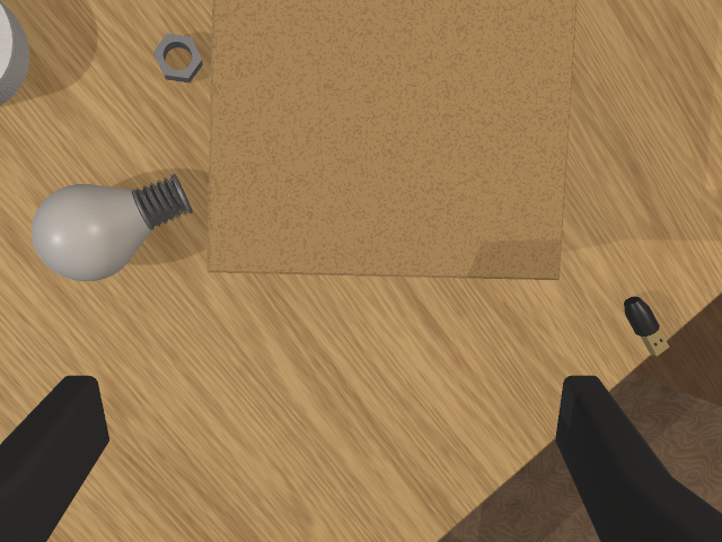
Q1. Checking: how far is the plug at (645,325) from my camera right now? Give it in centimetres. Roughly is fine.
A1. approx. 29cm

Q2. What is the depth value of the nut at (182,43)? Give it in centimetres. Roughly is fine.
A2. approx. 24cm

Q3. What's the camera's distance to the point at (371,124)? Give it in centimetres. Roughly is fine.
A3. approx. 20cm

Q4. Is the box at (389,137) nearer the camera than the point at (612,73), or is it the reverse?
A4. the box at (389,137)

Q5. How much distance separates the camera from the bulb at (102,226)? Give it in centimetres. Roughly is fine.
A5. approx. 21cm

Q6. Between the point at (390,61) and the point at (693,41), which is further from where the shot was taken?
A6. the point at (693,41)

